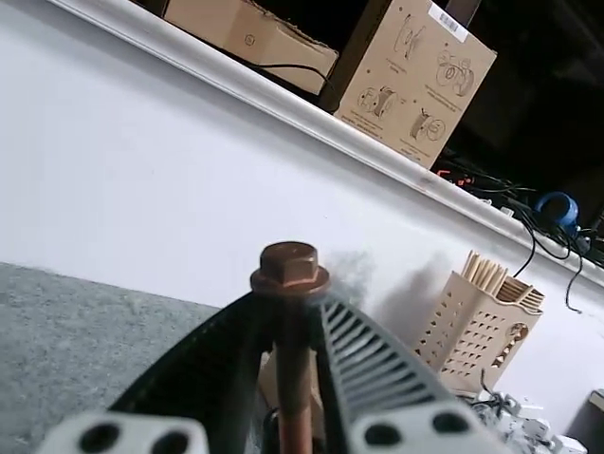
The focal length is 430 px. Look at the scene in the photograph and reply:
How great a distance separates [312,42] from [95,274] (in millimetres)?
331

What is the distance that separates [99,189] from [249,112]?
0.551 feet

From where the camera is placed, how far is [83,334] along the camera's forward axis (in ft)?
1.175

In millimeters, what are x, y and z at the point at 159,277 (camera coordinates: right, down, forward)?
(-157, 56, 475)

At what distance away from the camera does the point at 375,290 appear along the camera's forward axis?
0.619 metres

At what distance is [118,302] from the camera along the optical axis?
1.401ft

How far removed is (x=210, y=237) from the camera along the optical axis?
0.483 m

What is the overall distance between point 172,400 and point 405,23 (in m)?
0.533

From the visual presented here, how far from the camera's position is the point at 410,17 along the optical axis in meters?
0.515

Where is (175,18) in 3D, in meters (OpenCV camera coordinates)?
(-0.110, -0.182, 0.377)

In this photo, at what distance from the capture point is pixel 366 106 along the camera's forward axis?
1.760 ft

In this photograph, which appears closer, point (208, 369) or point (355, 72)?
point (208, 369)

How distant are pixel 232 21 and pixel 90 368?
12.72 inches

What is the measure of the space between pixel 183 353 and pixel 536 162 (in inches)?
36.32

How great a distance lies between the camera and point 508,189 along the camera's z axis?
73.6 centimetres

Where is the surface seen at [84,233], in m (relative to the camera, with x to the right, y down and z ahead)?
(-0.215, 0.006, 0.425)

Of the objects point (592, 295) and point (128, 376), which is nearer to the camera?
point (128, 376)

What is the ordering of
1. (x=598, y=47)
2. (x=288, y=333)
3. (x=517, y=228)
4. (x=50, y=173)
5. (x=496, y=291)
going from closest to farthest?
(x=288, y=333) → (x=50, y=173) → (x=496, y=291) → (x=517, y=228) → (x=598, y=47)

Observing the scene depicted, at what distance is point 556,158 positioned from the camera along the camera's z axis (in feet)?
2.875

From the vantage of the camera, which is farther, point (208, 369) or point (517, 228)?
point (517, 228)

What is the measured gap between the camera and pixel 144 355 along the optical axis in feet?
1.213

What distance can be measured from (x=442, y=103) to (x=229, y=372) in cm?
56.3

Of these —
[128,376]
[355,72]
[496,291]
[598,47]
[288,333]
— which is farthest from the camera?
[598,47]
